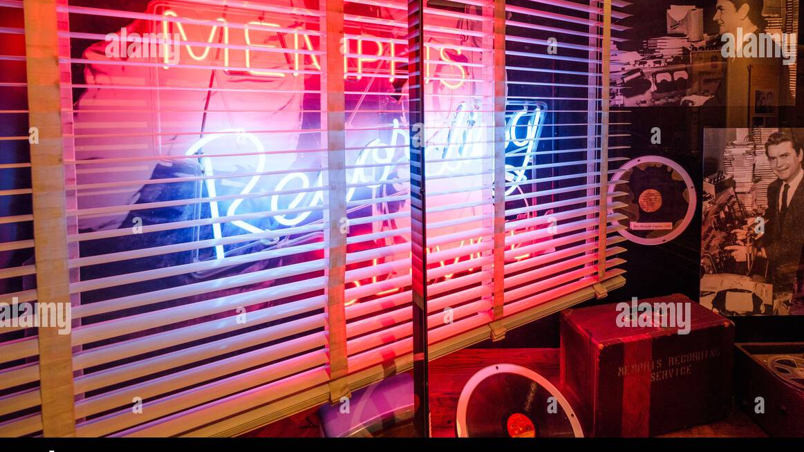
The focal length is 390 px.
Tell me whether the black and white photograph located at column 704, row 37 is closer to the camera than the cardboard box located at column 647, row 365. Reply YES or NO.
NO
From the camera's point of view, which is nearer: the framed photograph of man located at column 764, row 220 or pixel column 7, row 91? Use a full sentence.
The nearer to the camera, of the framed photograph of man located at column 764, row 220 and pixel column 7, row 91, is pixel column 7, row 91.
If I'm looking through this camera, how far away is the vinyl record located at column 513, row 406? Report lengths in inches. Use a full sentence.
From the viewpoint of this photo, the vinyl record located at column 513, row 406 is 31.8 in away.
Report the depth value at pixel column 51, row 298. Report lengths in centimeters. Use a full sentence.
Along the camera's viewing axis, pixel column 51, row 298 is 64.5 cm out.
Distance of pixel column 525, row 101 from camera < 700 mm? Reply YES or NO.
NO
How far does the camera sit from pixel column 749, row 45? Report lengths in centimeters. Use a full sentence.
The depth of pixel column 749, row 45 is 95.4 cm.
